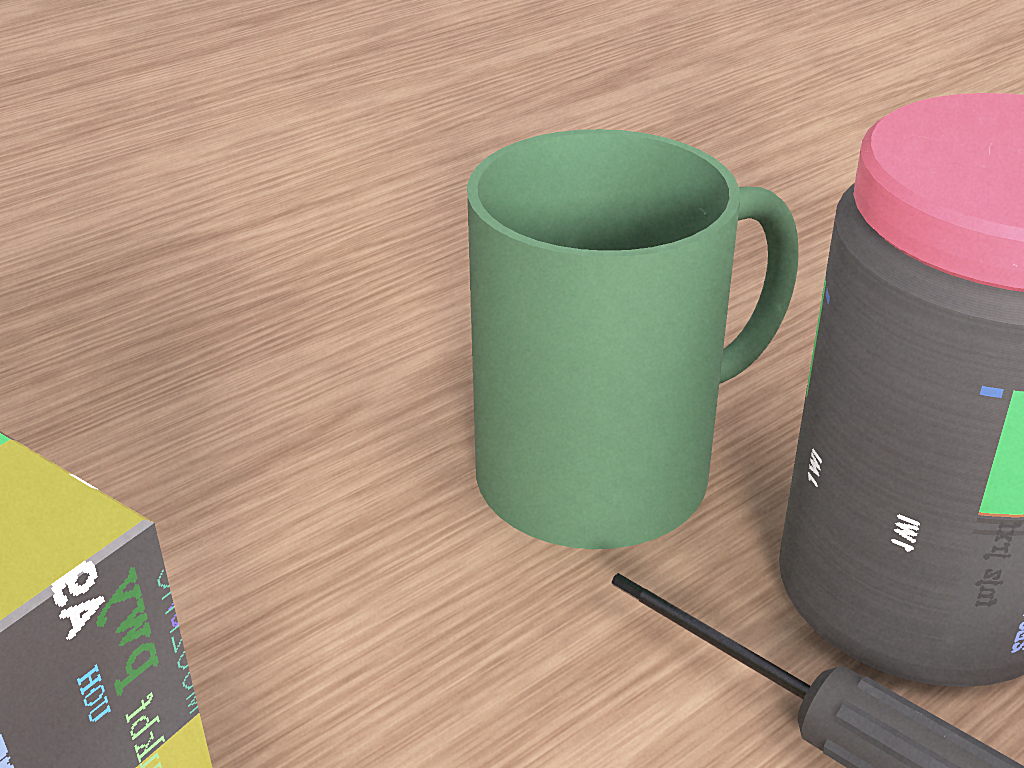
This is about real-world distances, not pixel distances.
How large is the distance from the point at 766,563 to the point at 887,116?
14.2cm

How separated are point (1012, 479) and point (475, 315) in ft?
0.50

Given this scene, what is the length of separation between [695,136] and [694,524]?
28.4 centimetres

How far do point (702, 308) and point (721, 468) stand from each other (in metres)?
0.09

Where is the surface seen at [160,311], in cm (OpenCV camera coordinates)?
(-13.9, -2.9, 49.6)

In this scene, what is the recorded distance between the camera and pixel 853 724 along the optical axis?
0.31 metres

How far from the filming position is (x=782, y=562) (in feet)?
1.20

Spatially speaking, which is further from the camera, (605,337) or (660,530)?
(660,530)

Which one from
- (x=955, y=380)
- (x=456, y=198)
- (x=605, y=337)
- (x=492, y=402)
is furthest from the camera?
(x=456, y=198)

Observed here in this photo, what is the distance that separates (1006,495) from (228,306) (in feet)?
1.02

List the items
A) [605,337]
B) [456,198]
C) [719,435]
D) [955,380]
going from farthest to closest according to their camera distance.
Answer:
[456,198] → [719,435] → [605,337] → [955,380]

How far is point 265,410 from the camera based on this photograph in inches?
17.46

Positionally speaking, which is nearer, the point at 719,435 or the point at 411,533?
the point at 411,533

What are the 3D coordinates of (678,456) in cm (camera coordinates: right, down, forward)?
(5.0, 2.2, 37.4)

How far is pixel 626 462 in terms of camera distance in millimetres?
366

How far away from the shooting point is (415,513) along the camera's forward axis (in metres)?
0.40

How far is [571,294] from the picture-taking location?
33.3 centimetres

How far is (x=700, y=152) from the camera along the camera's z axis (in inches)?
14.67

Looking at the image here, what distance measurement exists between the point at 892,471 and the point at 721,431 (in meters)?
0.13

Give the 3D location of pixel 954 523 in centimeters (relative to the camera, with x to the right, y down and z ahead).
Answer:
(10.7, 3.4, 30.2)

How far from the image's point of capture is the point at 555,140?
0.38 meters

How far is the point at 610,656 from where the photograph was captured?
13.81 inches
